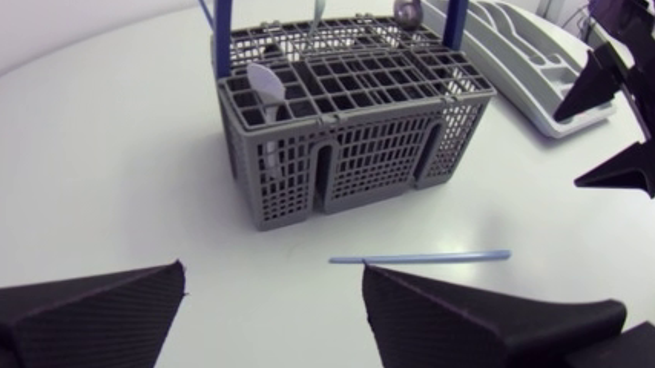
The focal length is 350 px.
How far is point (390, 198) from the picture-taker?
1.101 ft

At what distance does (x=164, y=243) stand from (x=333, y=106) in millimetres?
188

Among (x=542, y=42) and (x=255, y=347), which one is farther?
(x=542, y=42)

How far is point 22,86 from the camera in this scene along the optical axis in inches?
16.26

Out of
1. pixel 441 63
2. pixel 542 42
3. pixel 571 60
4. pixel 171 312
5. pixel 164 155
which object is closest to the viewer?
pixel 171 312

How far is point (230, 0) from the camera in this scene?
0.643ft

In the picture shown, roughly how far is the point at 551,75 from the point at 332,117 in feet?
1.72

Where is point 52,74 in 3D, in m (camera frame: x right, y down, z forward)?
(-0.462, -0.191, 0.435)

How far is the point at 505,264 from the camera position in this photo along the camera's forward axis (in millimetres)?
301

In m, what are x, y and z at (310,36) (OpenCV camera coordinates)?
(-0.013, -0.131, 0.288)

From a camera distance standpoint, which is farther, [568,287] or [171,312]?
[568,287]

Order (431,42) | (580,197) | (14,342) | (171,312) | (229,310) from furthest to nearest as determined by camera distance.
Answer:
1. (580,197)
2. (431,42)
3. (229,310)
4. (171,312)
5. (14,342)

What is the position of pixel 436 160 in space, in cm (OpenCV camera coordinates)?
(10.3, -2.2, 31.6)

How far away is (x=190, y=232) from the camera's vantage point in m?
0.29

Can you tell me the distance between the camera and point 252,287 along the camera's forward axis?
0.27 m

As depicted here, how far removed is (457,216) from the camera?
33.0 centimetres

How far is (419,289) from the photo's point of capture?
0.07m

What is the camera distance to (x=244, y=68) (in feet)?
0.80

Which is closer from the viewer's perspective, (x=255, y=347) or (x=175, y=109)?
(x=255, y=347)

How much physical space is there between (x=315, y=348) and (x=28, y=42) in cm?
72.2

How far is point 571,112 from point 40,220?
1.831 ft

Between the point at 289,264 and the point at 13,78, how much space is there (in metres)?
0.63

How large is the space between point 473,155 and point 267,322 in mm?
295
